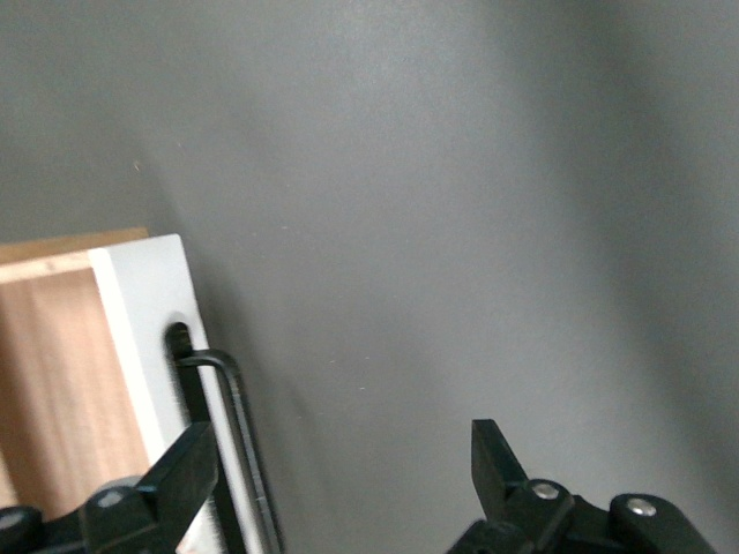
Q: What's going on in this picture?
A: Two black gripper fingers reach in from the bottom edge over a plain grey surface, with a wooden drawer or box that has a white front and a black handle at the left.
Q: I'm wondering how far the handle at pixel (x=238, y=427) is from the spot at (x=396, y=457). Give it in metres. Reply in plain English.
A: A string stretched from the spot at (x=396, y=457) to the handle at pixel (x=238, y=427) would measure 0.223 m.
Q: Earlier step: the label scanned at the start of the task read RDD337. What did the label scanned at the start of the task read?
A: It read RDD337.
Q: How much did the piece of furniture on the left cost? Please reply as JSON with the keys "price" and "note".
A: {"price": null, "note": "The photo doesn't show what it cost, so I can't tell."}
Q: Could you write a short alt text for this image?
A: Black gripper fingers near a white-fronted wooden drawer or box on a grey surface.
